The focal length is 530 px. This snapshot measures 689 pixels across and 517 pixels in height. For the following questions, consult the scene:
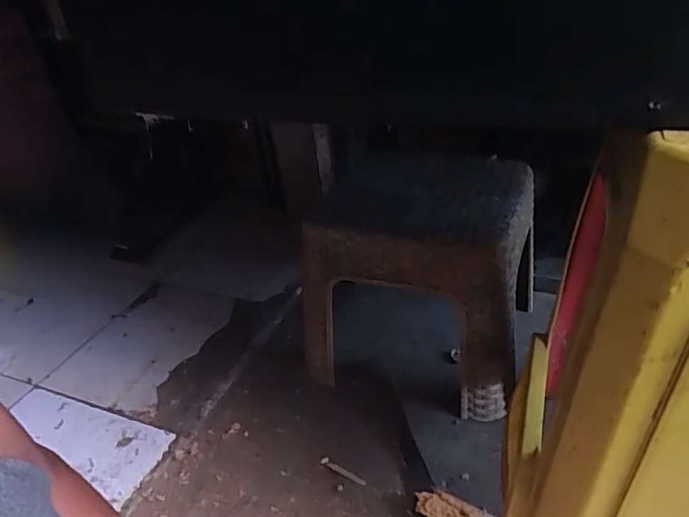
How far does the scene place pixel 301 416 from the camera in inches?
30.28

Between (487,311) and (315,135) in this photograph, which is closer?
(487,311)

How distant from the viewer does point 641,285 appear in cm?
30.7

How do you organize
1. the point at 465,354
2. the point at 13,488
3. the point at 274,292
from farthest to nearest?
the point at 274,292 > the point at 465,354 > the point at 13,488

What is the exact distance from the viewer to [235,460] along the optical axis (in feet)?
2.385

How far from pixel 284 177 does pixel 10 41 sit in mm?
537

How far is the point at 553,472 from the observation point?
42.4 centimetres

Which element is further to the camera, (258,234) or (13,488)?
(258,234)

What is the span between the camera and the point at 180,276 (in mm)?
1077

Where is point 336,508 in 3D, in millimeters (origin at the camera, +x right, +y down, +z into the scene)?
(-9, 305, 650)

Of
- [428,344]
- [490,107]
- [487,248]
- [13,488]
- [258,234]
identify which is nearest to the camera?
[13,488]

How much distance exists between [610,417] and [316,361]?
0.502 metres

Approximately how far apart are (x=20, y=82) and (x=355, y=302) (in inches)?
26.85

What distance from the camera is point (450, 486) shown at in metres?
0.666

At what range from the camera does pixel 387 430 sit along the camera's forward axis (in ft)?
2.390

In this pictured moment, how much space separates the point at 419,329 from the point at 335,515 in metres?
0.354

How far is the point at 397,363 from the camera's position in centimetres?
85.8

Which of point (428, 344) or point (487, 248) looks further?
point (428, 344)

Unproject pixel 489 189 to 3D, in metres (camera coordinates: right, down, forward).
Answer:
(0.207, -0.099, 0.763)

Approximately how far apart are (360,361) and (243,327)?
8.77 inches

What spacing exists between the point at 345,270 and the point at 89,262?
0.647 meters

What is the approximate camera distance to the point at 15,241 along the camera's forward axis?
1.018 m

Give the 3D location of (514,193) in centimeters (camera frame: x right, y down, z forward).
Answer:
(23.1, -8.8, 72.5)
